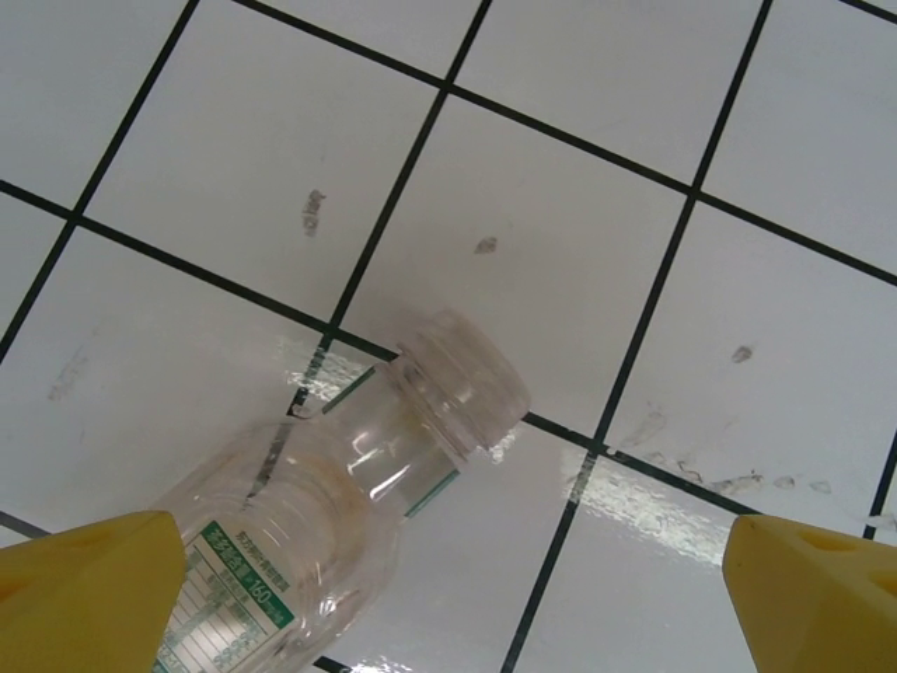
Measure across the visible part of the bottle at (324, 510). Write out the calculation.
Actual size: about 6.6 cm
Edges: (250, 432), (387, 576)
Size in pixels = sqrt((387 - 250)^2 + (576 - 432)^2) = 199 px
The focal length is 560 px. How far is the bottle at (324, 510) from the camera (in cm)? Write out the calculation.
Depth = focal length * actual size / size in pixels = 560 * 6.6 / 199 = 18.6 cm
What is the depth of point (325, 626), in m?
0.179
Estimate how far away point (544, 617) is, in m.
0.183
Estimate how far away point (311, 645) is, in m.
0.179
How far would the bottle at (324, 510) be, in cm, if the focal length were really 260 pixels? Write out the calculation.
Depth = focal length * actual size / size in pixels = 260 * 6.6 / 199 = 8.6 cm
